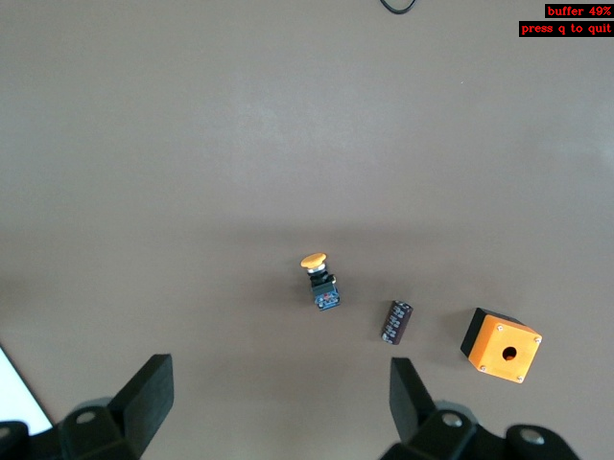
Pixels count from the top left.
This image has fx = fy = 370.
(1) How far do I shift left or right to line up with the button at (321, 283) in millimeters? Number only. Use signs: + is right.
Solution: 33
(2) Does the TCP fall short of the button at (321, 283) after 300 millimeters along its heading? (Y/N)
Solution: Y
